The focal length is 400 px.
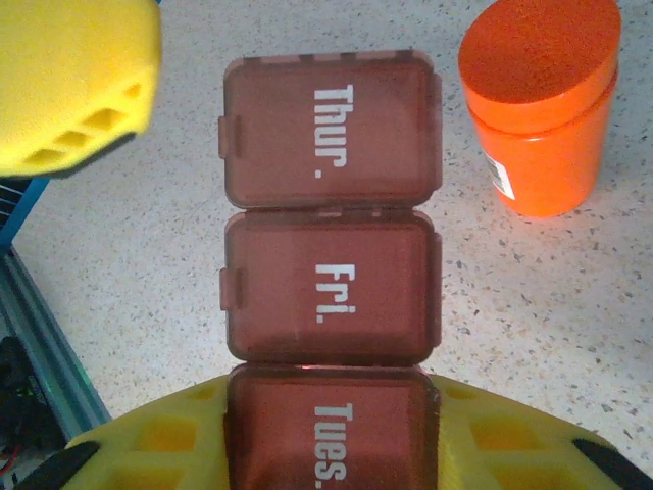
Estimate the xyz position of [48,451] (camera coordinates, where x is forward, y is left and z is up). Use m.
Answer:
(0.351, 0.248, -0.180)

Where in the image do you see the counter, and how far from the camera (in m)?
(153, 296), 0.358 m

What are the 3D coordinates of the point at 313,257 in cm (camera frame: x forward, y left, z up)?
(7.2, 0.3, -0.2)

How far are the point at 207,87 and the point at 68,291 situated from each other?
0.867 ft

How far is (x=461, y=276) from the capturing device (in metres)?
0.232

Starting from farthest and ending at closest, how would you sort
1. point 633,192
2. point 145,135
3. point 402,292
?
point 145,135 → point 633,192 → point 402,292

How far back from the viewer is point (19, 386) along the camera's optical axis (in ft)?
1.291

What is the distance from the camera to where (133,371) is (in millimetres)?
341

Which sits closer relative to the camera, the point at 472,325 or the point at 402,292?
the point at 402,292

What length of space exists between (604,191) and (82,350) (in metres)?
0.442

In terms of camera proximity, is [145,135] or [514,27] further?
[145,135]

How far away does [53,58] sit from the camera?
95mm

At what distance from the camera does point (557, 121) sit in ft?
0.456

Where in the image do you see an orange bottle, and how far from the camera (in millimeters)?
(539, 102), 130 millimeters

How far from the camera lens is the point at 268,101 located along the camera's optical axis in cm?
7.2

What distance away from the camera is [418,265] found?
7.1 centimetres

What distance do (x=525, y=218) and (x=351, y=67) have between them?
0.618ft

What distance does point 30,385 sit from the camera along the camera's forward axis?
0.394 metres

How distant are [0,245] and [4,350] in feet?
0.674
